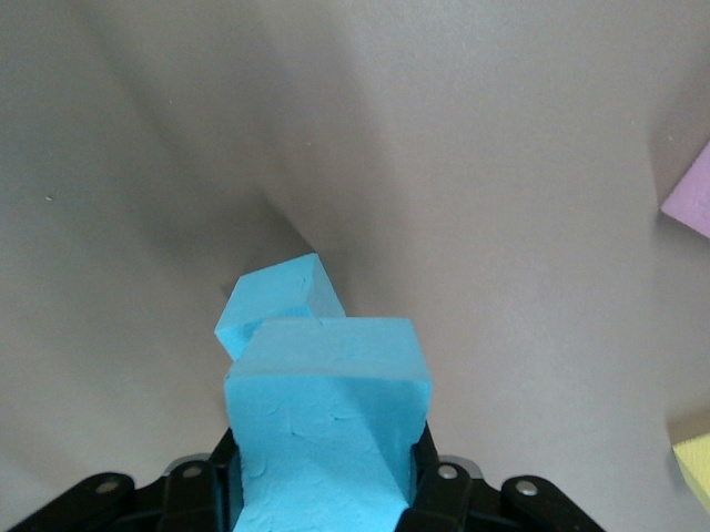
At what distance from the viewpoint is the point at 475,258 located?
0.966 ft

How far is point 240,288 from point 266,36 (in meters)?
0.152

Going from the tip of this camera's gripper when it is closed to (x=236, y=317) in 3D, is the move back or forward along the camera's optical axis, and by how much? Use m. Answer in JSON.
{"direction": "forward", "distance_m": 0.087}

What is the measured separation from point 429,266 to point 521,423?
7.37 inches

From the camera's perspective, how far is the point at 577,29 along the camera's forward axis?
0.224 meters

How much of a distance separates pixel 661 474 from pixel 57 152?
1.872 feet

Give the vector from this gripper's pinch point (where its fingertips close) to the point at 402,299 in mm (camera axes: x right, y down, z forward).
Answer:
(42, -41, 148)

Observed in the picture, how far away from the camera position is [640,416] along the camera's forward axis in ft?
1.226

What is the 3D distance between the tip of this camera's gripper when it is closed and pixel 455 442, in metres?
0.266

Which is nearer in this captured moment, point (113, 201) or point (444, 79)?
point (444, 79)

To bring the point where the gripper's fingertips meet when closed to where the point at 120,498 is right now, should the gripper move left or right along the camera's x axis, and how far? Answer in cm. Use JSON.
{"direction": "left", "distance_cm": 4.8}

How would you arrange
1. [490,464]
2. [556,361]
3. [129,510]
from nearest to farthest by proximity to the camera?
[129,510] → [556,361] → [490,464]

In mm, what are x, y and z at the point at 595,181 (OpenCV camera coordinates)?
(148, -56, 266)

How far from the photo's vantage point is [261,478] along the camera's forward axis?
12.5 centimetres

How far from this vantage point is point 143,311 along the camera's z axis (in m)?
0.319

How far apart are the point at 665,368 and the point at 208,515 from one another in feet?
1.249

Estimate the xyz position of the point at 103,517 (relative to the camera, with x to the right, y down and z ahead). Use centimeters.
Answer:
(-5.9, 5.7, 9.9)

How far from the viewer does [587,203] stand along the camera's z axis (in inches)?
10.79

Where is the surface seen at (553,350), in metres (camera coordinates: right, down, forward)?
(0.153, 0.063, 0.336)

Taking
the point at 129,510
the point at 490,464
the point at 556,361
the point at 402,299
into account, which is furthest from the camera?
the point at 490,464

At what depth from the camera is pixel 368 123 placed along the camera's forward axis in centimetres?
24.9

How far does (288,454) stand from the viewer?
0.404 ft

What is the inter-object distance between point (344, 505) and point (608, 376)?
306 millimetres

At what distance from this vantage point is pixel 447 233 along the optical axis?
11.21 inches

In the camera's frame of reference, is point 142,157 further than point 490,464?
No

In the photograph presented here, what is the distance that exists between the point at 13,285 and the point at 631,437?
0.523m

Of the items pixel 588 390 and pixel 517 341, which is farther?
pixel 588 390
